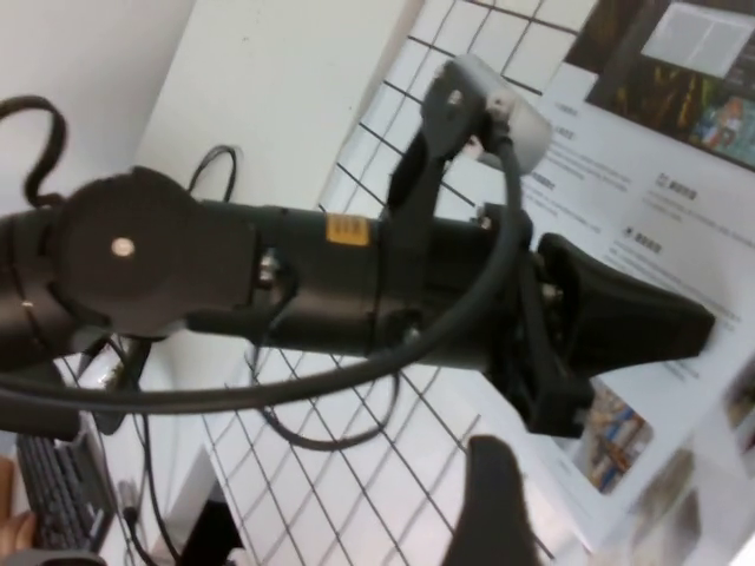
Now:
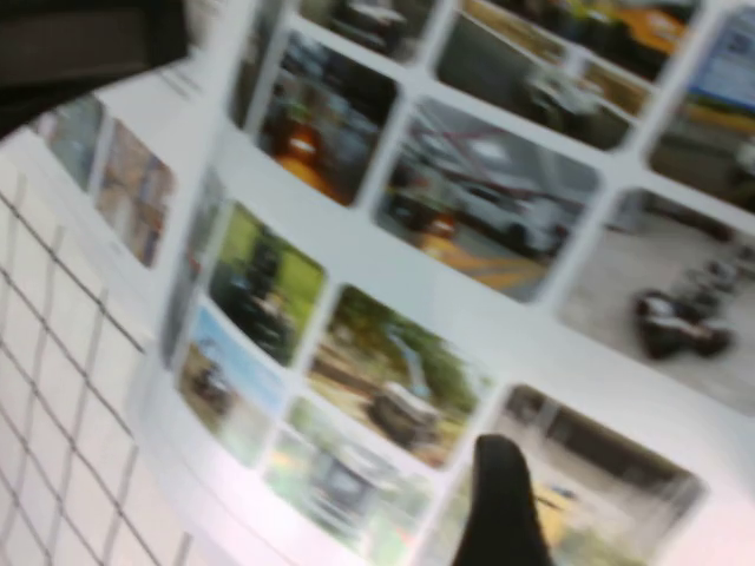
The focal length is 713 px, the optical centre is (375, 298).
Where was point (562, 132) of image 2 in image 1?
out of view
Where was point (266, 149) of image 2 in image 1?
out of view
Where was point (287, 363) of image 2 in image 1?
out of view
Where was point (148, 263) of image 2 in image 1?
[598, 487]
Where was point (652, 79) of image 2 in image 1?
out of view
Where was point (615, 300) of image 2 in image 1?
out of view
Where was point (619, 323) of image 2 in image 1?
out of view
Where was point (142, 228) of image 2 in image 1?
[600, 459]
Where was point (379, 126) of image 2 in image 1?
out of view
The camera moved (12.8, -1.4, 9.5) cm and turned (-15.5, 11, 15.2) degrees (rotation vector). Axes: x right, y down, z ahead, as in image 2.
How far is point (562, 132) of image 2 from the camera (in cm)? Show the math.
Match in image 1: out of view, so can't triangulate
Estimated depth ≈ 12.2 cm
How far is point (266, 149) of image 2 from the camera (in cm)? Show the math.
Match in image 1: out of view, so can't triangulate
Estimated depth ≈ 16.5 cm
